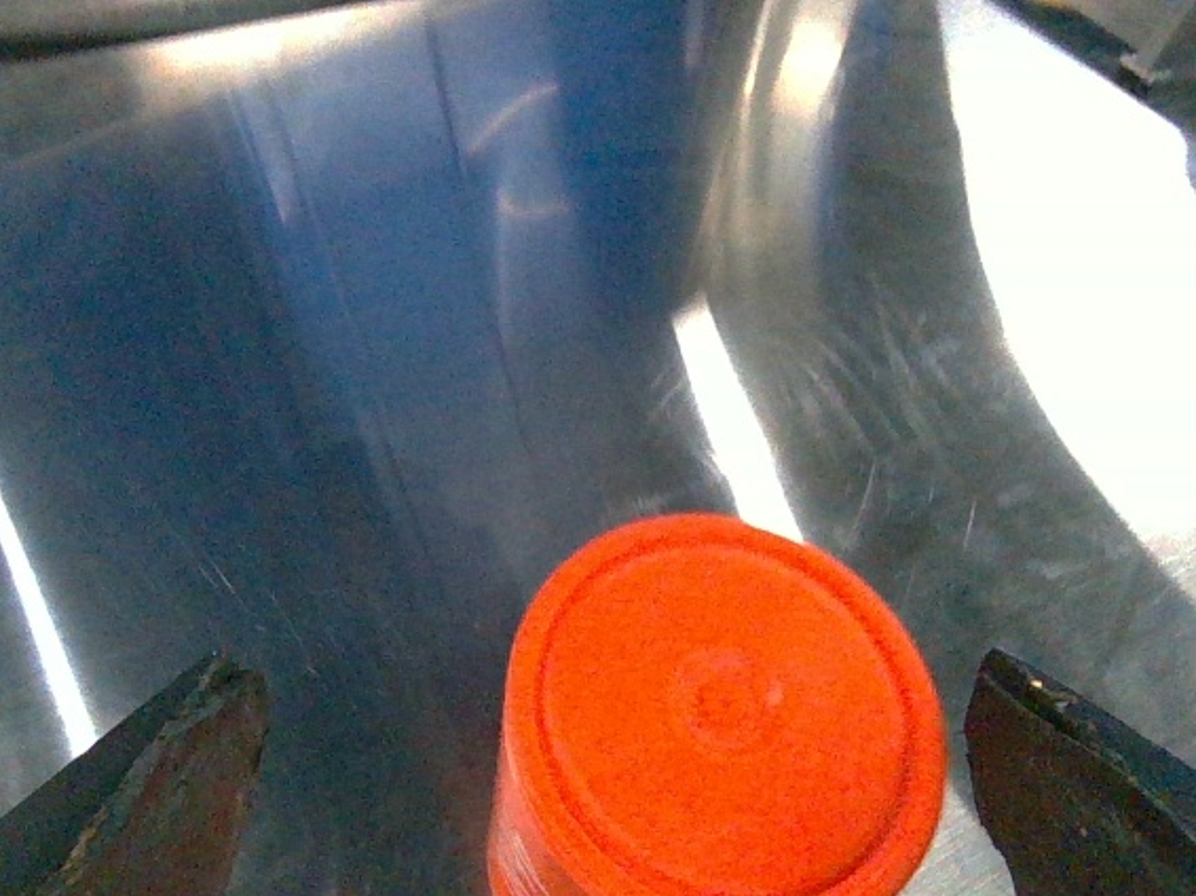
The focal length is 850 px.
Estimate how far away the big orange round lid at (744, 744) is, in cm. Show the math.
Real size ≈ 4.8 cm
Opposite edges: (512, 658), (937, 816)
Apparent size = sqrt((937 - 512)^2 + (816 - 658)^2) = 453 px
Distance from the camera = focal length * real size / apparent size = 850 * 4.8 / 453 = 9.0 cm
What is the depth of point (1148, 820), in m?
0.07
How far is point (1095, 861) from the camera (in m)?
0.08
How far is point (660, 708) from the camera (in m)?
0.09
